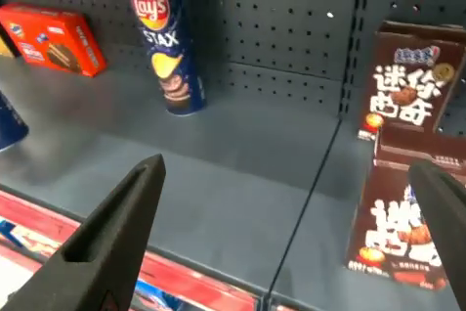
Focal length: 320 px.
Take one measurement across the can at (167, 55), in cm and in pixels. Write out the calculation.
Actual span ~ 5.8 cm
Edges: (149, 60), (191, 49)
Span in pixels = sqrt((191 - 149)**2 + (60 - 49)**2) = 43 px
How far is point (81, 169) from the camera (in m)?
0.434
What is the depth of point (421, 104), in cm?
36.3
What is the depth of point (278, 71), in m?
0.462
